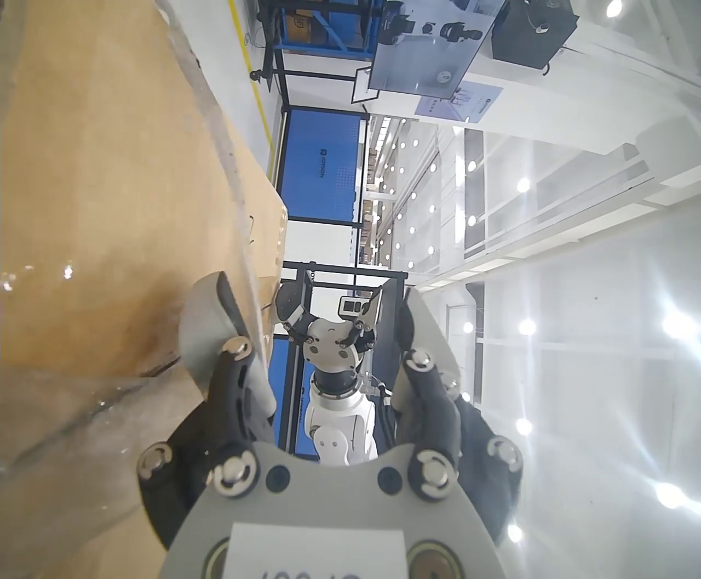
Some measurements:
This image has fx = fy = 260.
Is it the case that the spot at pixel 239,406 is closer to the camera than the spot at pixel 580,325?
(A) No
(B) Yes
(B) Yes
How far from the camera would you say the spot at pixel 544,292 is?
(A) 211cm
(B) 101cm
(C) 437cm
(C) 437cm
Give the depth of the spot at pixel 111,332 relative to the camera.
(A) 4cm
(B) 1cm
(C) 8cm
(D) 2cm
(C) 8cm
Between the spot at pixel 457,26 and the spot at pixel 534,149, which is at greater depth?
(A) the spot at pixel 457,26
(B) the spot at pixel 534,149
(B) the spot at pixel 534,149
